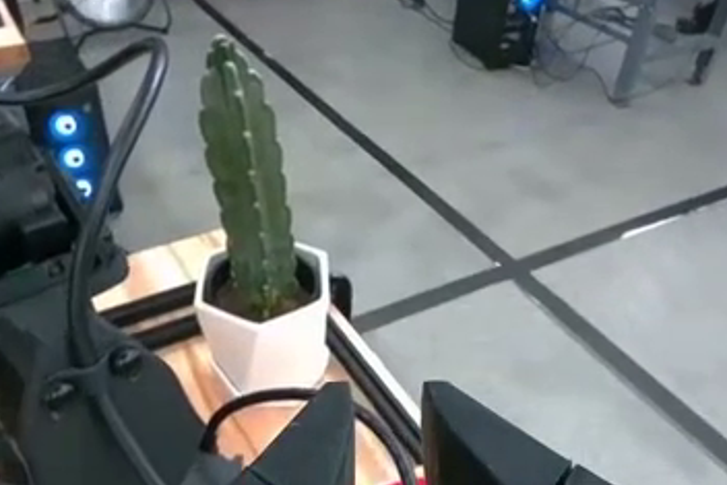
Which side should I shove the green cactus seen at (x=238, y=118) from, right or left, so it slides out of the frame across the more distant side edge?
Left

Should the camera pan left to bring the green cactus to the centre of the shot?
Yes

